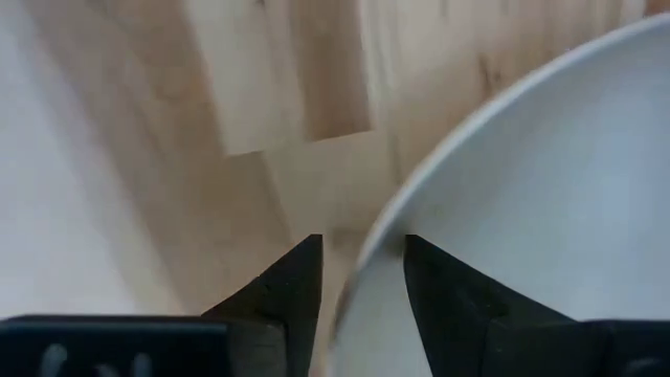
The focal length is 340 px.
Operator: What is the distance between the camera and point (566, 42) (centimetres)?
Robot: Approximately 10.3 centimetres.
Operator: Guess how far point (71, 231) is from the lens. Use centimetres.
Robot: Approximately 10.3 centimetres.
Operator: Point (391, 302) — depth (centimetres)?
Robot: Approximately 11.5 centimetres.
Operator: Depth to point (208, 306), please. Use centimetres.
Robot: Approximately 11.8 centimetres.
